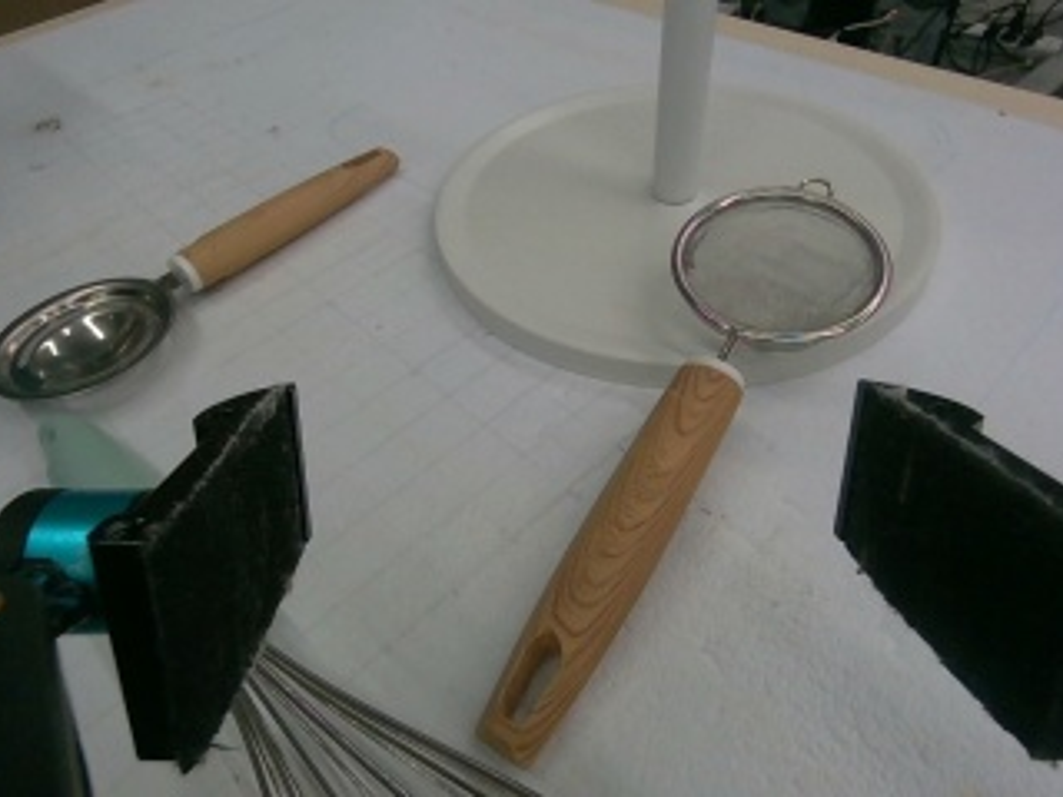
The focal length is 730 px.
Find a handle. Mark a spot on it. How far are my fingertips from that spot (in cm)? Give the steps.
Where the fingertips would meet: pixel (555, 439), depth: about 11.2 cm
Handle: pixel (632, 523), depth: about 18.8 cm
Forward = object depth - fingertip depth = 18.8 - 11.2 = 7.6 cm
Right of the fingertips: about 2.6 cm
Down from the fingertips: about 2.6 cm
Distance = sqrt(forward^2 + right^2 + down^2) = sqrt(7.6^2 + 2.6^2 + 2.6^2) = 8.4 cm
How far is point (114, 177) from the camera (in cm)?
39.2
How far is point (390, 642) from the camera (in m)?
0.20
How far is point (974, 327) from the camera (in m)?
0.26
